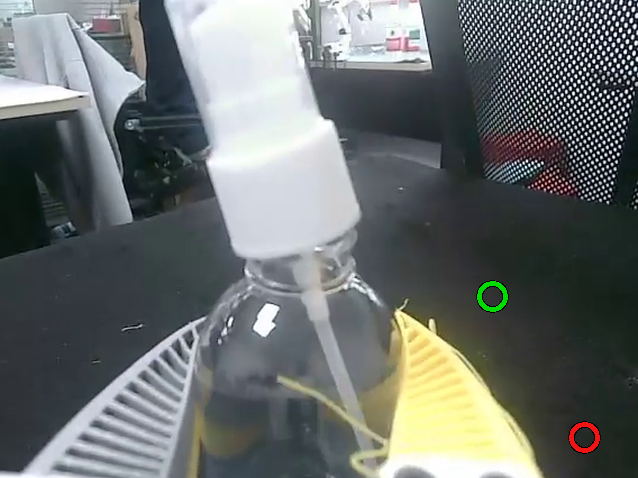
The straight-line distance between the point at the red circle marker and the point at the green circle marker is ten centimetres.
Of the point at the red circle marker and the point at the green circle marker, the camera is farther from the point at the green circle marker.
